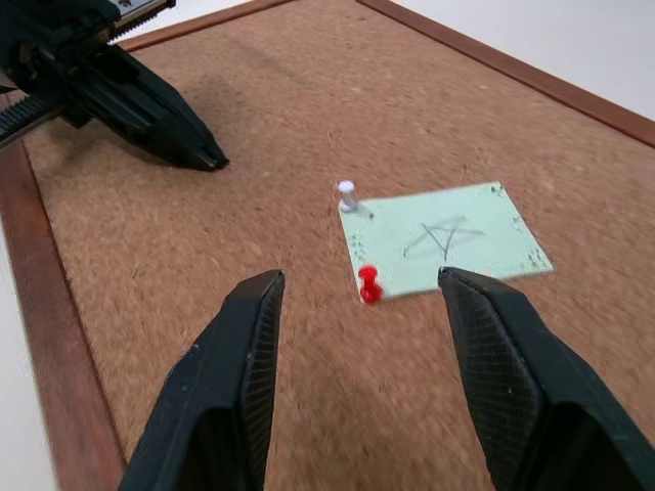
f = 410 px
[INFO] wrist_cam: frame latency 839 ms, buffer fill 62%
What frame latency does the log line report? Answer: 839 ms
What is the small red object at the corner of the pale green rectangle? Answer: a pushpin
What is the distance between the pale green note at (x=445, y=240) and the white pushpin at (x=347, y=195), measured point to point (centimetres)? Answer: around 4.5cm
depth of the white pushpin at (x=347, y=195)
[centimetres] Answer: around 17.1cm
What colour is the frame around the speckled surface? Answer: The frame is reddish brown.
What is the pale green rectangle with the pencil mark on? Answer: on a cork board
